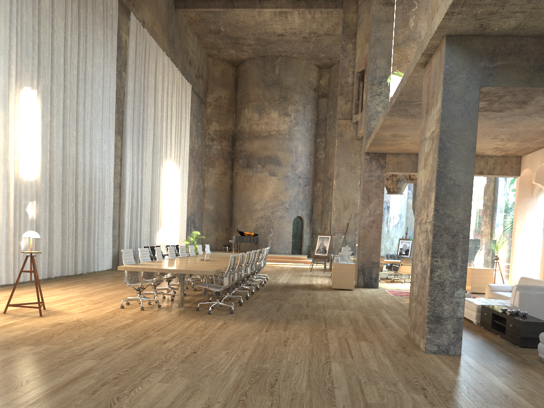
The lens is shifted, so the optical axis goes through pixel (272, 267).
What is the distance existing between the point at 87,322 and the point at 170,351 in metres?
2.11

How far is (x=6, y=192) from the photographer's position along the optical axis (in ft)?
32.6

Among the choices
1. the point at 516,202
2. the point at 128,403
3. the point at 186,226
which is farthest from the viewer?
the point at 186,226

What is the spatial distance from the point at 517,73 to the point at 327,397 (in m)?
4.45

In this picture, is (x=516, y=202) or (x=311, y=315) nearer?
(x=311, y=315)

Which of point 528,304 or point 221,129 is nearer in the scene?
point 528,304

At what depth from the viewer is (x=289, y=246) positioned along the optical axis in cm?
2735

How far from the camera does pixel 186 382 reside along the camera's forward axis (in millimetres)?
4276

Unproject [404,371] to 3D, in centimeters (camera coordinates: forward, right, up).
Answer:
(497, 141, -111)

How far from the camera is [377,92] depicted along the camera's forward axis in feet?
43.0

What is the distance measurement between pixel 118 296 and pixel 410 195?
22.4m

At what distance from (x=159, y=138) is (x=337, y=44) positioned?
11.7m

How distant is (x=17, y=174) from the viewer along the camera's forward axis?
10.1 metres

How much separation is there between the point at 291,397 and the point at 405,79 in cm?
551

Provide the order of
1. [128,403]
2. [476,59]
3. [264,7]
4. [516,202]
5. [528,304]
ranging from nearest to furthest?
[128,403]
[476,59]
[528,304]
[516,202]
[264,7]

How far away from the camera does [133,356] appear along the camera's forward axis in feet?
16.7

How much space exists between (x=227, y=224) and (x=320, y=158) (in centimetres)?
700

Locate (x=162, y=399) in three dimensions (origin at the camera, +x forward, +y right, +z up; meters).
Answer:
(3.82, -0.89, -1.08)

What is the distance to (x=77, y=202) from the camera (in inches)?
504

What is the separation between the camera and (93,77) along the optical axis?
43.5 ft

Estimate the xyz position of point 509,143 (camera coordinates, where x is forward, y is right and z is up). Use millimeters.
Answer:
(11276, 5742, 2981)

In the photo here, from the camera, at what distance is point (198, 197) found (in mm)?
26369
